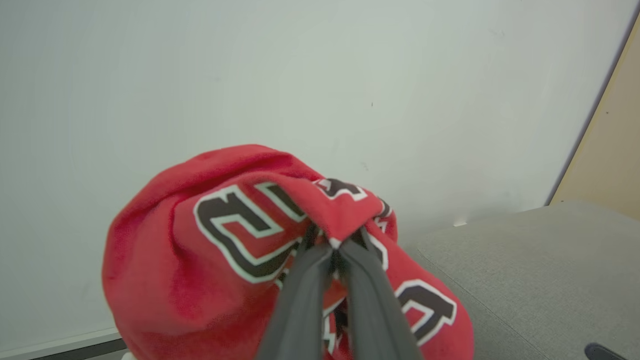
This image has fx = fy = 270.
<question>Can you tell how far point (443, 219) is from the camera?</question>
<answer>Estimated at 103.8 cm.</answer>
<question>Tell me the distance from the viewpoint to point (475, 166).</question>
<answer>99.9 cm, roughly.</answer>
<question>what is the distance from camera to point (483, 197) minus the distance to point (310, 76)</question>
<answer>Roughly 53.8 cm farther from the camera.</answer>
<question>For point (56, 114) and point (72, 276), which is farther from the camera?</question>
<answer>Looks like point (72, 276).</answer>
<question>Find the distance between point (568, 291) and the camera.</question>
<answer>The depth is 46.8 cm.</answer>
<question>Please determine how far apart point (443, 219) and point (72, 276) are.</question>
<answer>Estimated: 109.8 cm.</answer>
